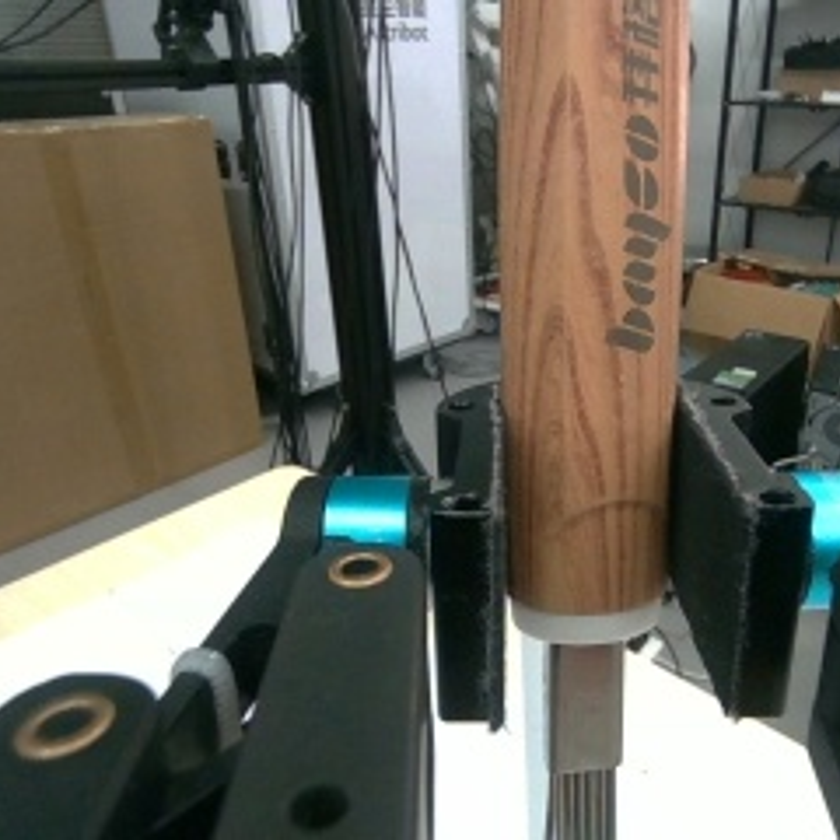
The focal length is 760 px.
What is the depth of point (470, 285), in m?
2.81
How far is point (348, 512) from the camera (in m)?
0.08
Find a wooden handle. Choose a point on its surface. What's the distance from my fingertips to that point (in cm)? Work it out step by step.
Where the fingertips would meet: pixel (567, 463), depth: about 11.2 cm
Wooden handle: pixel (593, 134), depth: about 8.7 cm
Forward = object depth - fingertip depth = 8.7 - 11.2 = -2.5 cm
Right of the fingertips: about 0.1 cm
Down from the fingertips: about -3.9 cm
Straight-line distance = sqrt(forward^2 + right^2 + down^2) = sqrt((-2.5)^2 + 0.1^2 + (-3.9)^2) = 4.6 cm
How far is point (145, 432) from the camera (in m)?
1.90
